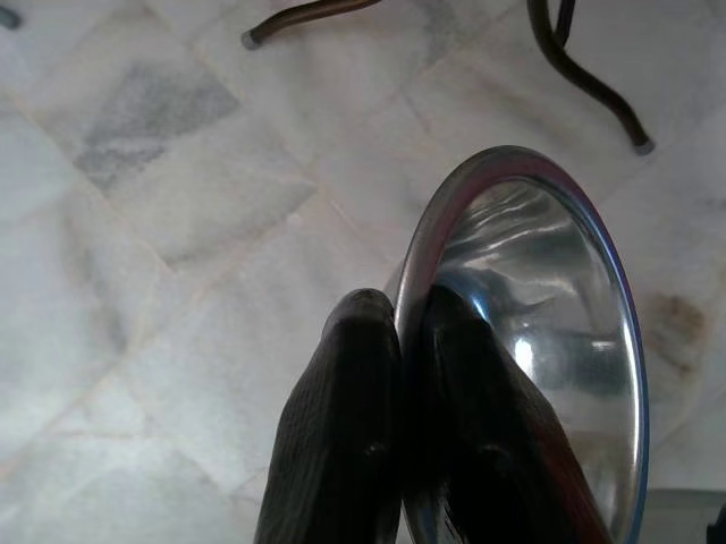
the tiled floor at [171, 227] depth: 69.8 cm
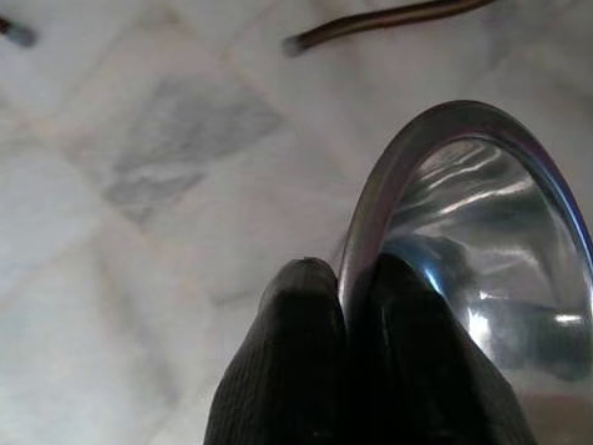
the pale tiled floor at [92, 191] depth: 71.6 cm
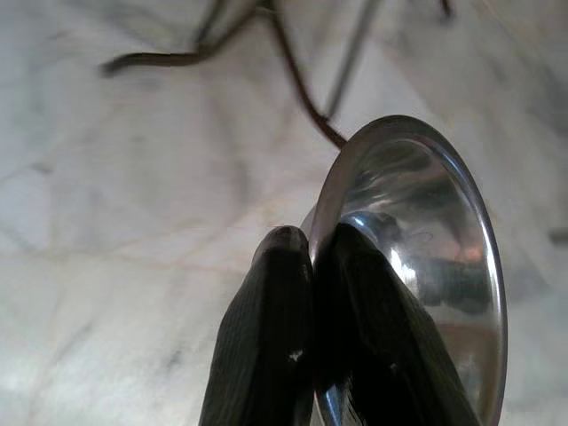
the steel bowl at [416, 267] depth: 17.2 cm
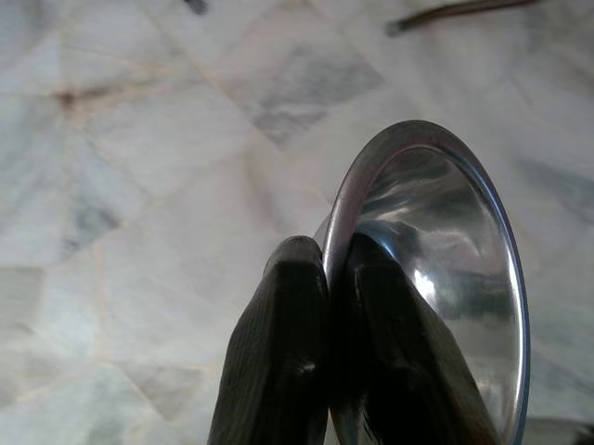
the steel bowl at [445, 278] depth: 17.0 cm
